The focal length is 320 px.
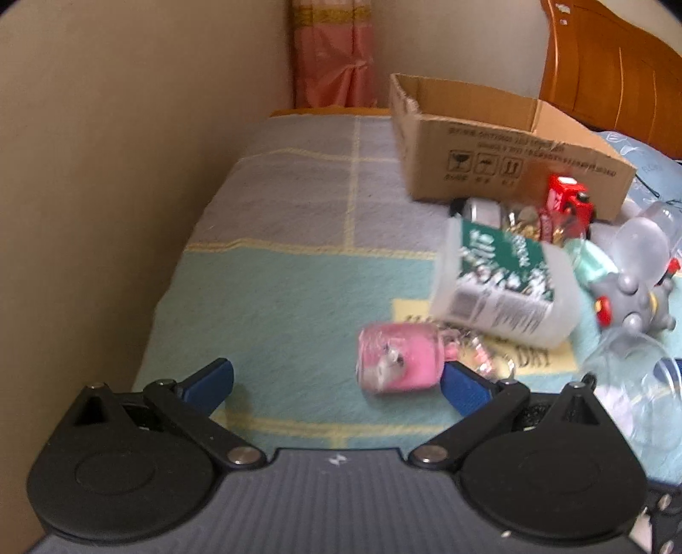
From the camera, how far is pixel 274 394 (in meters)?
0.152

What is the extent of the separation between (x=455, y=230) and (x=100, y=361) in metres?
0.271

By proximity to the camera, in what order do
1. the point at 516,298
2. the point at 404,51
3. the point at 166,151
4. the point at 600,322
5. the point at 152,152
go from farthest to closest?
the point at 404,51
the point at 166,151
the point at 152,152
the point at 600,322
the point at 516,298

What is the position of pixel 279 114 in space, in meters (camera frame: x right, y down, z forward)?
(-0.091, -0.268, 0.438)

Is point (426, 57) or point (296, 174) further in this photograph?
point (426, 57)

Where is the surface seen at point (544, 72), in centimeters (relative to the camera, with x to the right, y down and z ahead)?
(77.8, -80.5, 79.4)

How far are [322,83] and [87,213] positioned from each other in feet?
2.691

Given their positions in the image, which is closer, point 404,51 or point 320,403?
point 320,403

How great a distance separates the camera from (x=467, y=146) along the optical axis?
21.8 cm

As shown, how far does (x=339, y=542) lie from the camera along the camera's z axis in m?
0.035

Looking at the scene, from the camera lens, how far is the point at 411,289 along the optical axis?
0.653 feet

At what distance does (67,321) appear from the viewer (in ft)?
0.532

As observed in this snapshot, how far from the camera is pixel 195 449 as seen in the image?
58 millimetres

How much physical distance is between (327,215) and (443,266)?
0.123 m

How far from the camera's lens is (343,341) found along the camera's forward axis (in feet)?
0.571

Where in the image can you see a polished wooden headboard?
(609, 73)

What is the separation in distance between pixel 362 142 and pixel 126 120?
0.856 feet

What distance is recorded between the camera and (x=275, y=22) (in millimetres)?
554

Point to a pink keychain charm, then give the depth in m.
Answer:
(398, 358), 0.137 m
